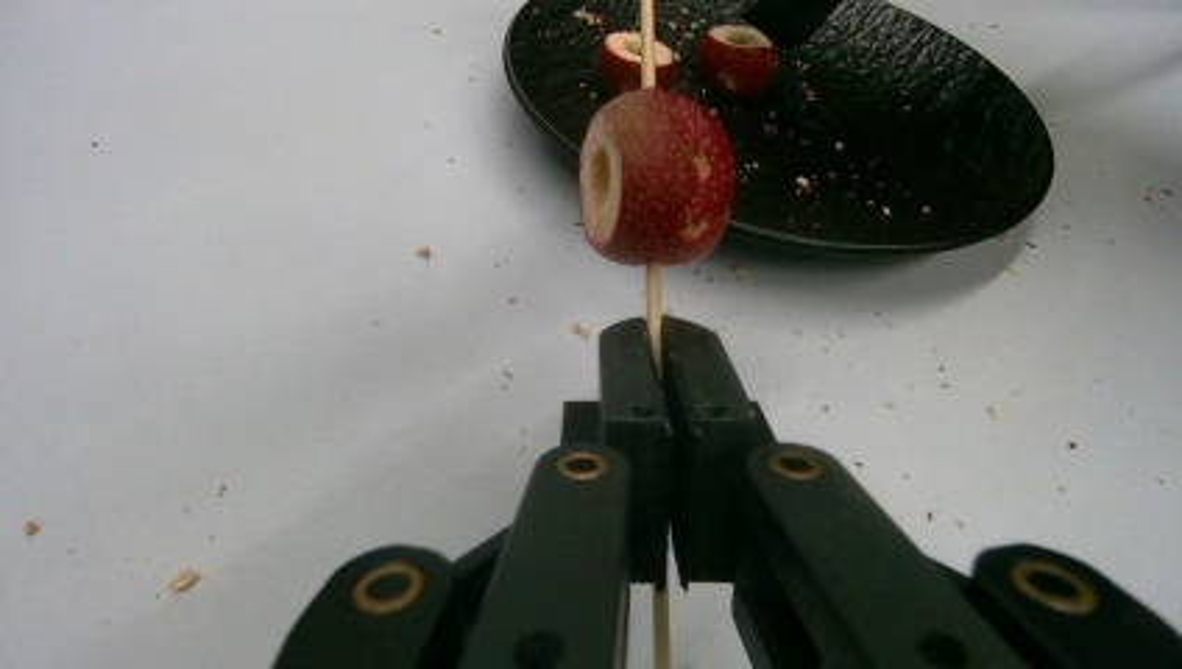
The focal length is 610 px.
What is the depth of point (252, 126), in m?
0.214
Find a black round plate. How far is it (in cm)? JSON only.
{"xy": [893, 140], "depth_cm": 23.6}
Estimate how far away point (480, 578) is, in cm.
6.5
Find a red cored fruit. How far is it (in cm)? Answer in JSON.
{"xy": [653, 160], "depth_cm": 8.0}
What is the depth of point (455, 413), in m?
0.150
